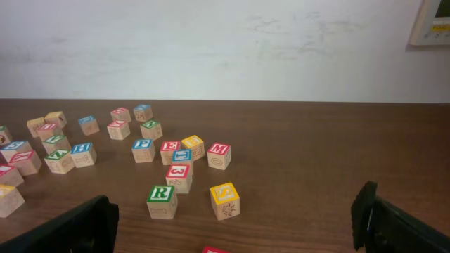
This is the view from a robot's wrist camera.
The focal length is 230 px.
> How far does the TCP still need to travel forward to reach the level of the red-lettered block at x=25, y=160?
approximately 24.8 centimeters
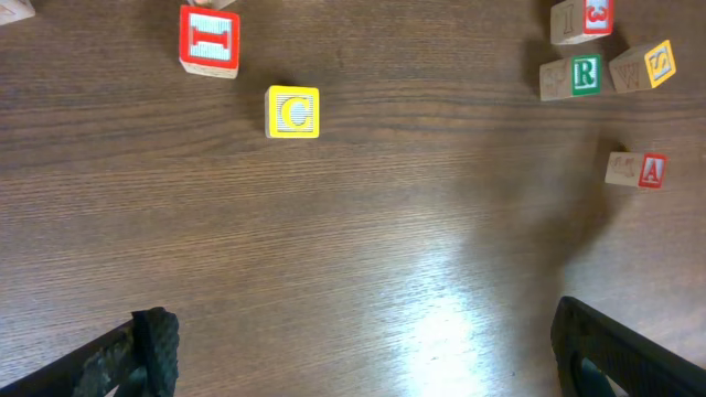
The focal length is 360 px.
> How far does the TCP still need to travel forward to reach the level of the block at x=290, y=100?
approximately 14.7 centimeters
